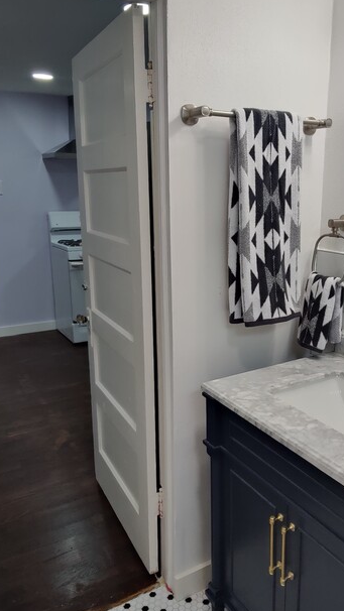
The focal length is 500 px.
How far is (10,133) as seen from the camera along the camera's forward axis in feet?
15.4

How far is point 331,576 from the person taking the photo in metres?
1.09

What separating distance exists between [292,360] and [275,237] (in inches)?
18.7

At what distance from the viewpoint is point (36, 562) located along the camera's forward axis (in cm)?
201

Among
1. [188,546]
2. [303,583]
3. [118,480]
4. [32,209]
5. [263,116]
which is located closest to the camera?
[303,583]

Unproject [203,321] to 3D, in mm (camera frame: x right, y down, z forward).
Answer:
(104, 50, 1592)

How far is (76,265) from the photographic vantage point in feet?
13.9

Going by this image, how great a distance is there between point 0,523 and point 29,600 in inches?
19.2

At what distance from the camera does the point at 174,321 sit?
1.54 m

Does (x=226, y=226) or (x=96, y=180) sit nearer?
(x=226, y=226)

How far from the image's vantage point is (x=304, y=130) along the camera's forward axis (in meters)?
1.65

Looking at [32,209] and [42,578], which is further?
[32,209]

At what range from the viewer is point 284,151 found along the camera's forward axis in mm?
1497

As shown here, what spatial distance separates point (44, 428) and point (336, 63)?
8.05ft

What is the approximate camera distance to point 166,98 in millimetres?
1410

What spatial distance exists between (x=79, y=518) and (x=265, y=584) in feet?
3.66

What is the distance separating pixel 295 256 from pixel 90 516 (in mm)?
1481

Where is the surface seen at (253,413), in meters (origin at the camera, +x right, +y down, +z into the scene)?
(0.21, 0.27, 1.24)

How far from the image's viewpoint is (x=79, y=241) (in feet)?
15.3

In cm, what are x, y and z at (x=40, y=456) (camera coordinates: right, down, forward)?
(-69, 80, 274)

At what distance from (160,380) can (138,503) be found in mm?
534

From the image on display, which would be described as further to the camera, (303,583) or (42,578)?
(42,578)

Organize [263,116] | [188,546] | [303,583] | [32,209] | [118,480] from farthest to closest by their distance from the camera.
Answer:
[32,209], [118,480], [188,546], [263,116], [303,583]
